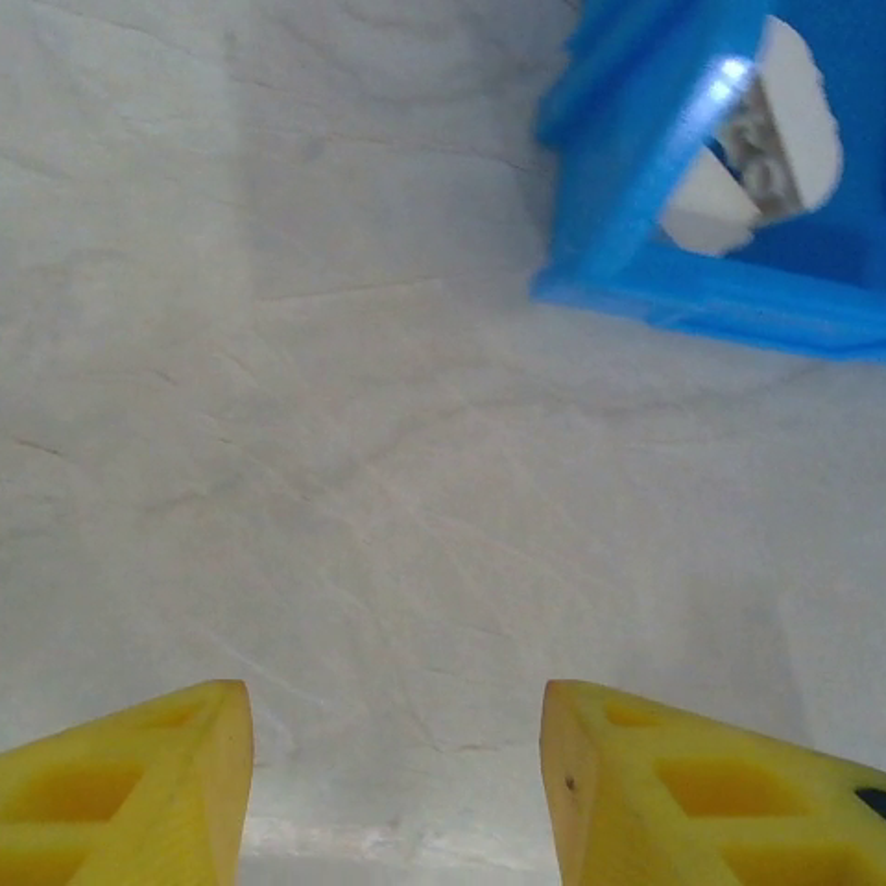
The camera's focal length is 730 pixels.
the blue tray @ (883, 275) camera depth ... 0.266 m.
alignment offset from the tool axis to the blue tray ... Right 0.183 m, up 0.012 m.
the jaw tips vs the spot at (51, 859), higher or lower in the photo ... Higher.
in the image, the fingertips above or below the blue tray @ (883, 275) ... Below.
